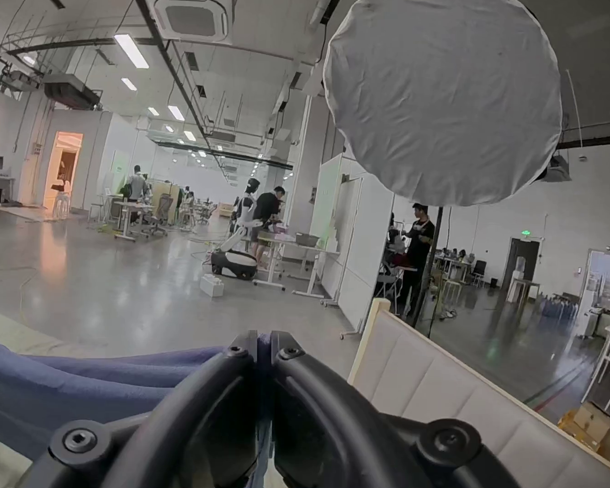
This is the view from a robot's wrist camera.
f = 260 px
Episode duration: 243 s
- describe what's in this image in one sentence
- A wrist-camera view of a black gripper over blue-purple fabric beside a padded cream panel, in a large workshop-like room with people at tables and a big round grey fabric-covered object overhead.
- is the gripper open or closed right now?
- The gripper looks closed, with its fingertips together.
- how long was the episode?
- 243 seconds
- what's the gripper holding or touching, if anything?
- It appears to be pinching some blue-purple fabric.
- I want to know how far the padded beige headboard located at (x=457, y=400) is from the camera. Round it.
- 0.5 meters
